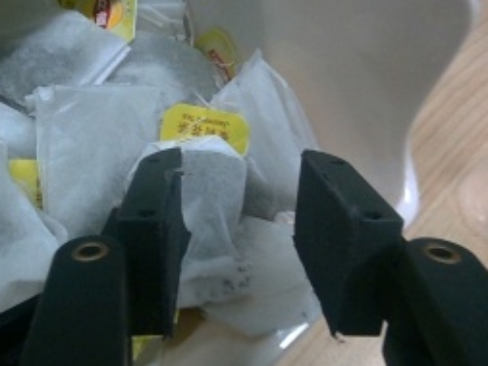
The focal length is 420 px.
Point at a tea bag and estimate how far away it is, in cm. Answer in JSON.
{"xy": [33, 47], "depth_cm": 13.8}
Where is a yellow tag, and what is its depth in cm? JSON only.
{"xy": [189, 120], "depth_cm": 12.5}
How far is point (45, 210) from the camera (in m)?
0.118
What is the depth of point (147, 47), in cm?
15.5
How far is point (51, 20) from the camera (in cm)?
14.0
